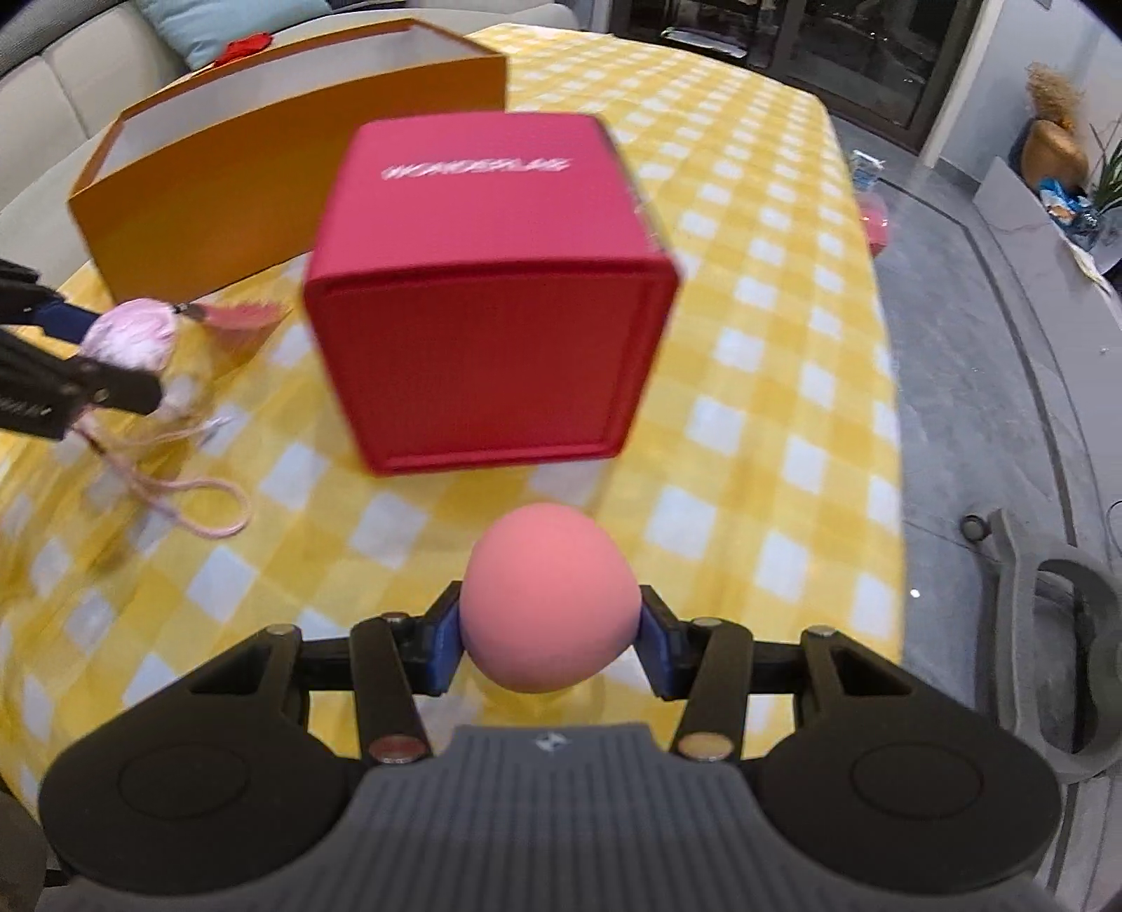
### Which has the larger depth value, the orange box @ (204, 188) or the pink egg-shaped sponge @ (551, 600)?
the orange box

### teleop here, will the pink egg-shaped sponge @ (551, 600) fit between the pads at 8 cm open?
yes

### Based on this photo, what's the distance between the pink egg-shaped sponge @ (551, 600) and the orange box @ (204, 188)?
roughly 30.8 cm

